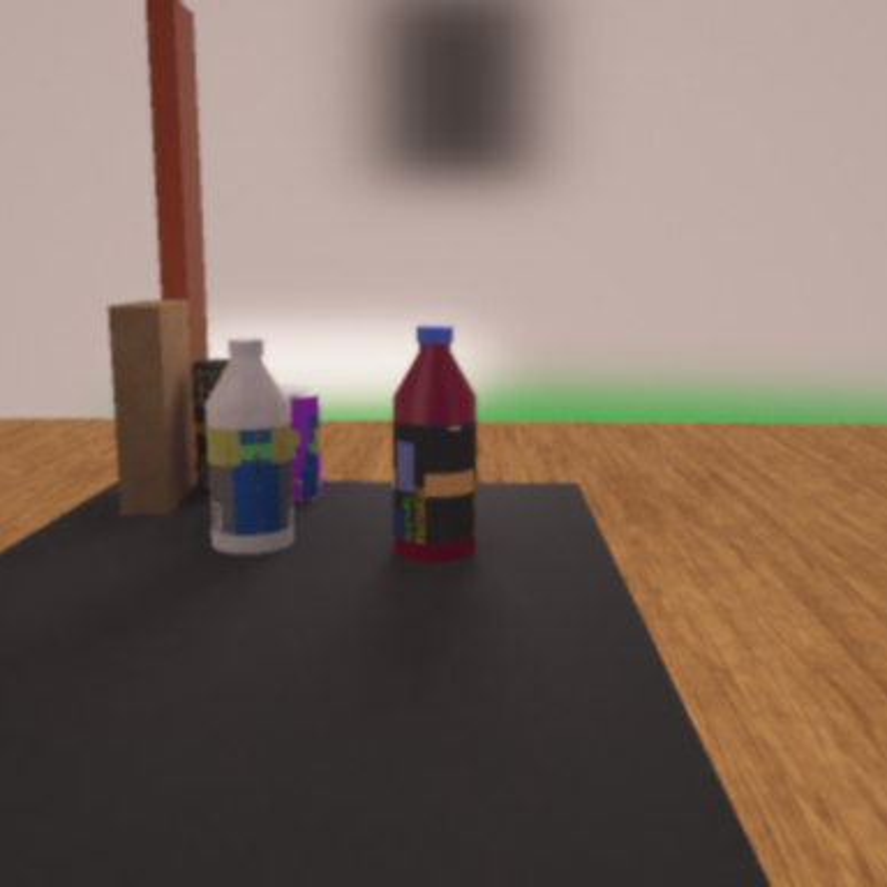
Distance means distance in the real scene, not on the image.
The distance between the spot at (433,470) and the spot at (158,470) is 29.4 centimetres.
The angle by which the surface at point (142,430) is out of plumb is 0 deg.
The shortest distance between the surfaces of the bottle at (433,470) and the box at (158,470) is 23.7 centimetres.
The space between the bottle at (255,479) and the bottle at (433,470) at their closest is 8.7 centimetres.
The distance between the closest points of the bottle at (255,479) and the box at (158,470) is 9.5 centimetres.
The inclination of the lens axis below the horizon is 11 deg.
